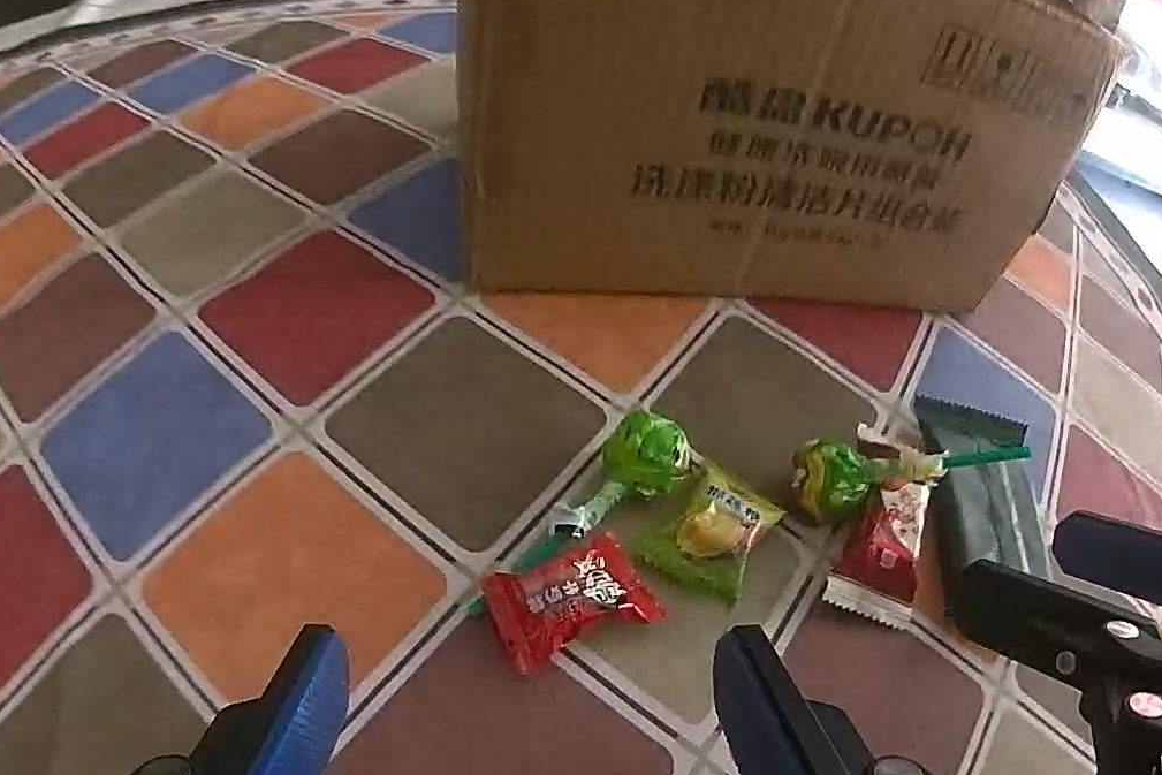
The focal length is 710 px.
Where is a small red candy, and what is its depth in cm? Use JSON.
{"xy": [541, 606], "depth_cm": 17.3}
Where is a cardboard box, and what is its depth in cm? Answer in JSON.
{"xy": [734, 81], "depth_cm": 17.8}
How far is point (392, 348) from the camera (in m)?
0.23
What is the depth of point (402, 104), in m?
0.33
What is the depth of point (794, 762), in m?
0.08
